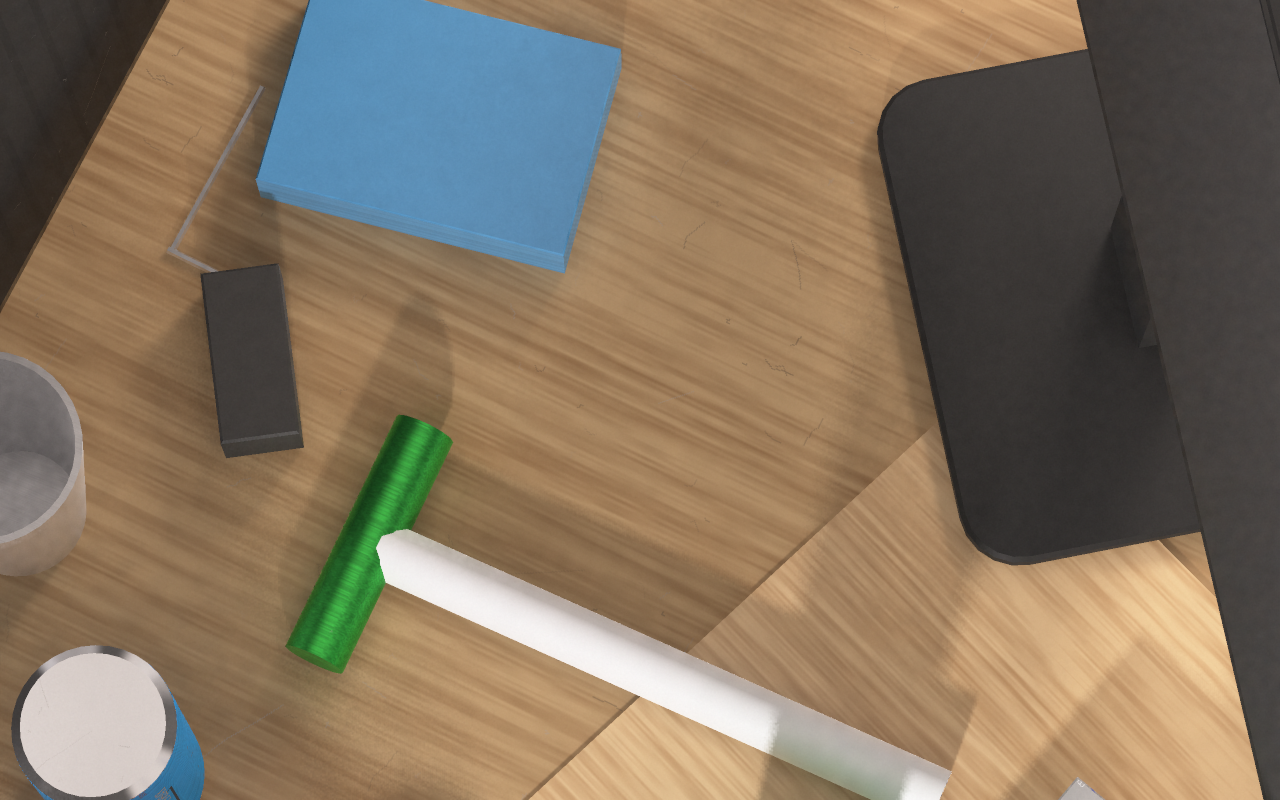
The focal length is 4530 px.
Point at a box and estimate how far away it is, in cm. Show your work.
Position in the image: (441, 126)
Endpoints: (284, 84), (595, 161)
Apparent span = √((595 - 284)² + (161 - 84)²) = 320 px
Real span ≈ 13.9 cm
Depth = focal length · real span / apparent span = 4530 · 13.9 / 320 = 196.8 cm
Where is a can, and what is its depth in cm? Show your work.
Position in the image: (104, 730)
Endpoints: (12, 722), (187, 722)
Apparent span = 187 - 12 = 175 px
Real span ≈ 7.0 cm
Depth = focal length · real span / apparent span = 4530 · 7.0 / 175 = 181.2 cm
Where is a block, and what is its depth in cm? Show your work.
Position in the image: (251, 360)
Endpoints: (240, 268), (263, 452)
Apparent span = √((263 - 240)² + (452 - 268)²) = 185 px
Real span ≈ 8.0 cm
Depth = focal length · real span / apparent span = 4530 · 8.0 / 185 = 195.9 cm
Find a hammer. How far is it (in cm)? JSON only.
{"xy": [566, 631], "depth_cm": 190.1}
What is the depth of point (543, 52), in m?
1.964
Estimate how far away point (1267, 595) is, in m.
1.691
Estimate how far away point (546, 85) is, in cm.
196.1
